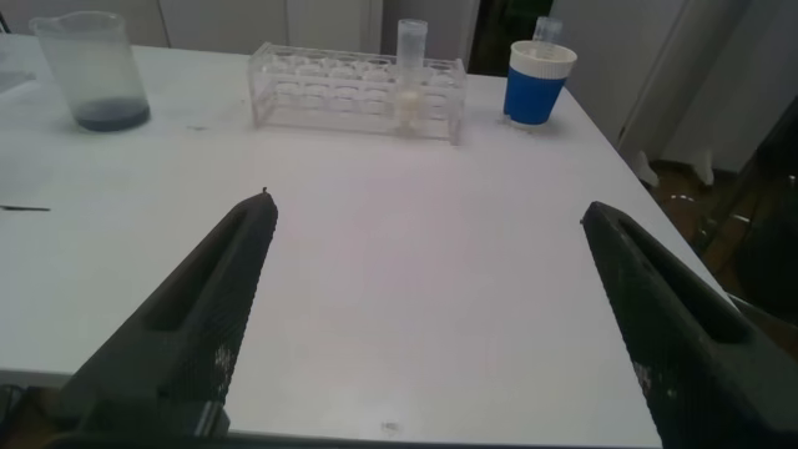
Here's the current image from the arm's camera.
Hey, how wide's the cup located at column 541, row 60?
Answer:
To grasp the cup located at column 541, row 60, the gripper must open about 2.5in.
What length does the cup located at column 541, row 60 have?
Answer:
The longest side of the cup located at column 541, row 60 is approximately 3.9in.
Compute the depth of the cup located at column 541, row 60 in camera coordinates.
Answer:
Relative to the camera, the cup located at column 541, row 60 sits at a depth of 17.8in.
